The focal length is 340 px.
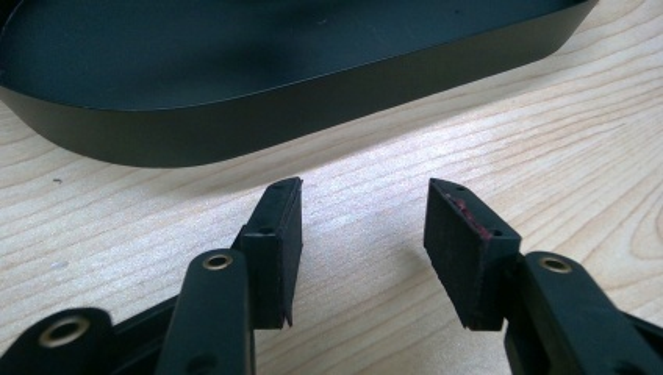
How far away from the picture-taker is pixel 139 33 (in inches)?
5.85

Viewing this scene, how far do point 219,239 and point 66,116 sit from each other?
56 mm

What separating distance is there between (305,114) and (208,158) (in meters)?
0.04

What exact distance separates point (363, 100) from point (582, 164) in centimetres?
9.4

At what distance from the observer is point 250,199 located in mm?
117

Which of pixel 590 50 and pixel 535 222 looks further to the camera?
pixel 590 50

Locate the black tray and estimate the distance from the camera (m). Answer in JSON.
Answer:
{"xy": [235, 117], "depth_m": 0.105}

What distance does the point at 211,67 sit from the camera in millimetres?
143

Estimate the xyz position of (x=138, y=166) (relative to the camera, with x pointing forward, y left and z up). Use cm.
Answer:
(11.8, 6.7, 0.8)

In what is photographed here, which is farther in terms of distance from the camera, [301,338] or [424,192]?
[424,192]

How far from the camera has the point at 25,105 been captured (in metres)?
0.10

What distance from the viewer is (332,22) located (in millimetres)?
164

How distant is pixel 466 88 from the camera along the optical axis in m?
0.15

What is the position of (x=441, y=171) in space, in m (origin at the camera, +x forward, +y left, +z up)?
(0.130, -0.042, 0.006)

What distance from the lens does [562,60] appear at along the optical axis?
0.556ft

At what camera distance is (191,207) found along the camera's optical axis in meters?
0.11

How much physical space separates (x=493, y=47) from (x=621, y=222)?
8.3 cm
